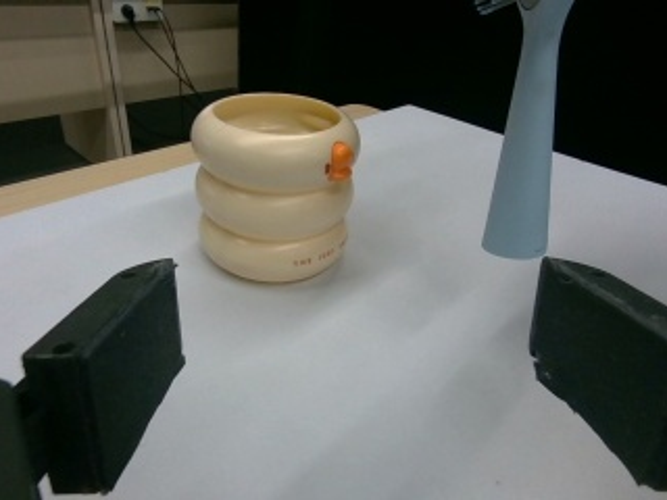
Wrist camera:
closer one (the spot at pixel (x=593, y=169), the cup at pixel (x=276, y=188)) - the cup at pixel (x=276, y=188)
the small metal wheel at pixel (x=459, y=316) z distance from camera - no small metal wheel in this image
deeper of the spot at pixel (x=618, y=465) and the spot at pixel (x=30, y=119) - the spot at pixel (x=30, y=119)
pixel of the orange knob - (x=340, y=161)
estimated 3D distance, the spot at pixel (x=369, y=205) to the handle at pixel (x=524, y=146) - 0.200 meters
